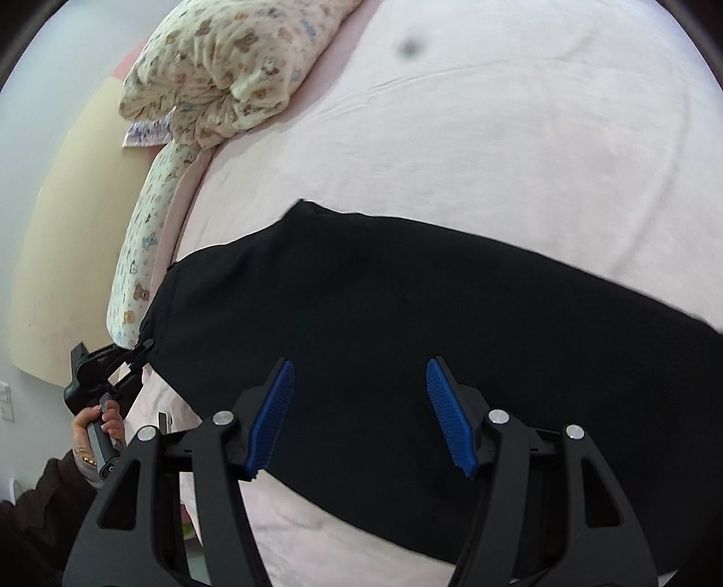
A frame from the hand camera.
Operator: In this picture, how far from the camera is the point at (459, 81) (m)?
Robot: about 0.225 m
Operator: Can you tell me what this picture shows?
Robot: A black piece of clothing or fabric is spread out on a bed with a pale pink sheet, with gripper jaws in the foreground and a hand holding another gripper at the left.
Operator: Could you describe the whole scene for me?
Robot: A large piece of black fabric, which looks like a garment, lies across a bed with a pale pink sheet, and bedding with a teddy bear print sits toward the headboard. At the left, a person's hand holds a black gripping device at the edge of the fabric. Another gripper with blue pads on its jaws reaches in from the bottom of the view.
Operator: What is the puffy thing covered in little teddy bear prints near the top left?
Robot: A bunched-up quilt or pillow
Operator: I want to know how far the point at (274, 297) is from the camera. (Unit: m)
Robot: about 0.259 m
Operator: Can you tell how far the pants @ (406, 325) is from the camera (m)?
Robot: about 0.188 m
